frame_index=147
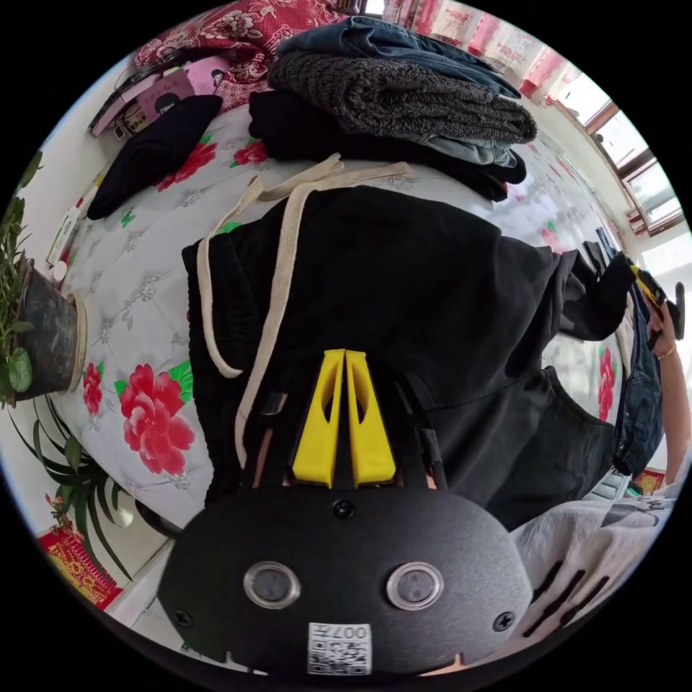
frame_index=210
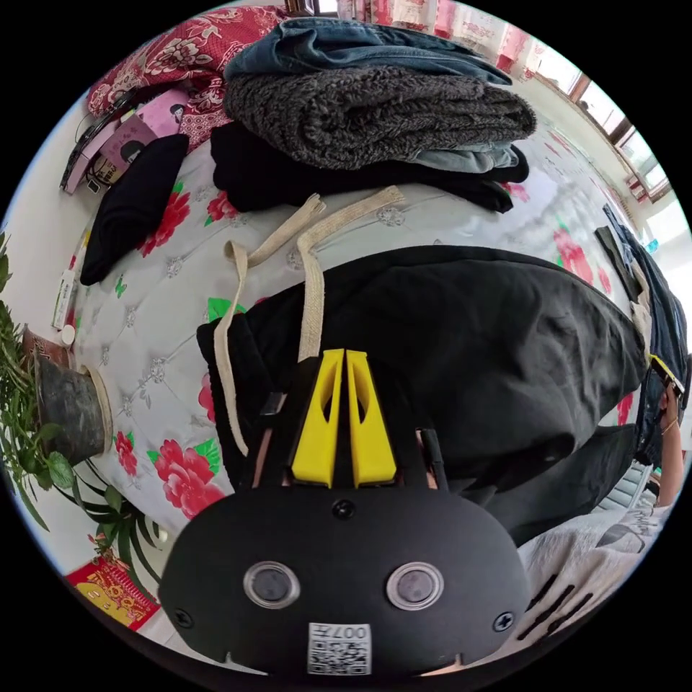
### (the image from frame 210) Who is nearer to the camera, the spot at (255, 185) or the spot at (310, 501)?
the spot at (310, 501)

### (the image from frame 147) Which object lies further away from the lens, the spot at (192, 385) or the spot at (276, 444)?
the spot at (192, 385)

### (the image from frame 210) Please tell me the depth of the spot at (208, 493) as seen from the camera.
roughly 199 mm

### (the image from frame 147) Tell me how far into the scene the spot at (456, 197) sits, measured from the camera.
roughly 241 mm

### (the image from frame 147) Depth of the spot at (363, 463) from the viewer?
roughly 64 mm

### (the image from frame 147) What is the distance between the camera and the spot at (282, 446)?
roughly 68 mm

